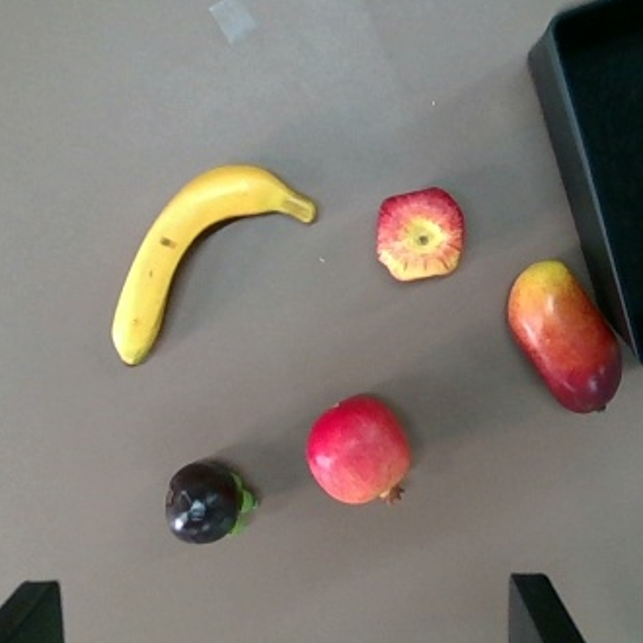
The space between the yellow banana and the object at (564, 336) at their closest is 6 inches.
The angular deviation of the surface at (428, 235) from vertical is 85 degrees.
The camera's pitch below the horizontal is 77 degrees.
